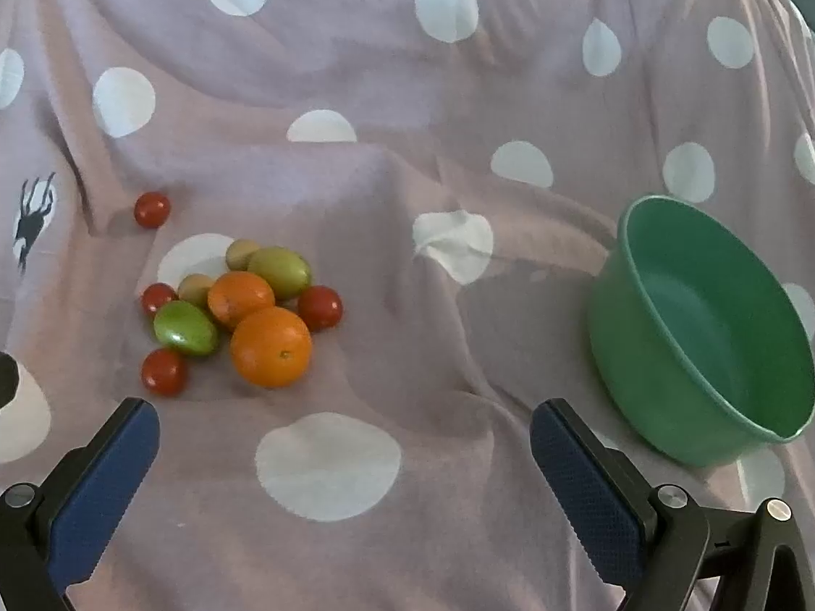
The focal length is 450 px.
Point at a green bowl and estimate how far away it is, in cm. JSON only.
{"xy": [700, 342], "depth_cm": 27.4}
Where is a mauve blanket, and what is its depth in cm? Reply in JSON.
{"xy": [414, 54], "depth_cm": 39.0}
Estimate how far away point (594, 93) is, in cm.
41.8
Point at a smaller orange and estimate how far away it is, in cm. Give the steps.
Location: (237, 293)
Edge pixels: (210, 311), (265, 281)
Apparent size = √((265 - 210)² + (311 - 281)²) = 63 px
Actual size ≈ 3.8 cm
Depth = focal length × actual size / apparent size = 450 × 3.8 / 63 = 27.1 cm
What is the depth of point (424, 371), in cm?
25.1
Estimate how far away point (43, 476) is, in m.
0.18
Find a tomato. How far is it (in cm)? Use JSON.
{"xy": [165, 368], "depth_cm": 24.1}
